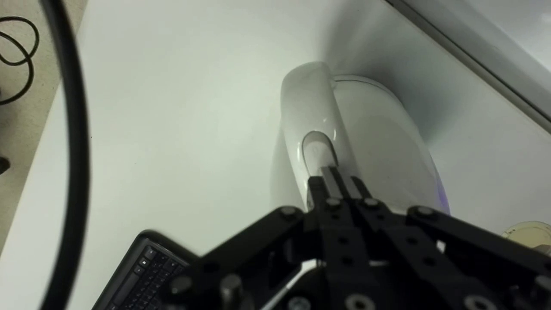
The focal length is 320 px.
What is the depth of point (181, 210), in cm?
50.2
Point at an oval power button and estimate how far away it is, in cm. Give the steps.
Position in the image: (317, 149)
Edge pixels: (303, 157), (333, 148)
Size in the image = √((333 − 303)² + (157 − 148)²) = 31 px
Actual size ≈ 1.8 cm
Depth = focal length × actual size ÷ size in the image = 320 × 1.8 ÷ 31 = 18.6 cm
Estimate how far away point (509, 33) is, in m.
0.327
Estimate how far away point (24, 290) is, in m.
0.652
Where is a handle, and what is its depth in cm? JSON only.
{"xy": [305, 92], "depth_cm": 20.0}
